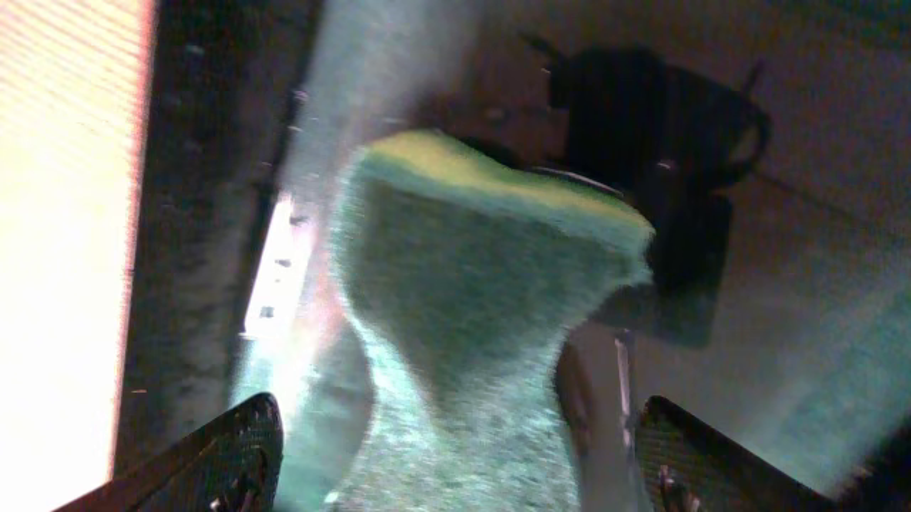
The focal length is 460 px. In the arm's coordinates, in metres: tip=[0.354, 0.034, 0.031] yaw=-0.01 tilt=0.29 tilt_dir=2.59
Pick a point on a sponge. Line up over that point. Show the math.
Sponge: at (481, 249)
Spot straight below the gripper: (490, 336)
Gap right in the picture ≈ 0.005 m
Gap up in the picture ≈ 0.036 m
Picture right, in the arm's axes = (cos(yaw), sin(yaw)) = (cos(-0.01), sin(-0.01)) = (1.000, -0.010)
Picture up, in the arm's axes = (-sin(yaw), cos(yaw)) = (0.010, 1.000)
Move = gap right * picture right + gap up * picture up = 0.005 * (1.000, -0.010) + 0.036 * (0.010, 1.000) = (0.005, 0.036) m
New position = tip + move = (0.354, 0.034) + (0.005, 0.036) = (0.359, 0.070) m
Length of the move = sqrt(0.005^2 + 0.036^2) = 0.036 m
Lined up to begin with (within 0.02 m)? 0.036 >= 0.02, so no
